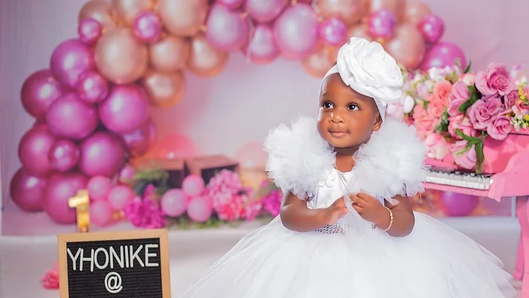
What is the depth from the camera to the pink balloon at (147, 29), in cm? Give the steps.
Opposite edges: (147, 11), (147, 43)
True size across the view ≈ 29.0 cm
Apparent size = 43 - 11 = 32 px
Focal length ≈ 670 px
Distance = focal length · true size / apparent size = 670 · 29.0 / 32 = 607.2 cm
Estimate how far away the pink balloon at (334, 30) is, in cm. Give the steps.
Opposite edges: (333, 17), (333, 46)
True size across the view ≈ 26.6 cm
Apparent size = 46 - 17 = 29 px
Distance = focal length · true size / apparent size = 670 · 26.6 / 29 = 614.6 cm
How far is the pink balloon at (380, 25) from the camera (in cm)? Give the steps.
Opposite edges: (383, 9), (383, 38)
True size across the view ≈ 27.7 cm
Apparent size = 38 - 9 = 29 px
Distance = focal length · true size / apparent size = 670 · 27.7 / 29 = 640.0 cm
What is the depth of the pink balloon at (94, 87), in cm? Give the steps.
Opposite edges: (76, 87), (109, 87)
True size across the view ≈ 29.9 cm
Apparent size = 109 - 76 = 33 px
Distance = focal length · true size / apparent size = 670 · 29.9 / 33 = 607.1 cm
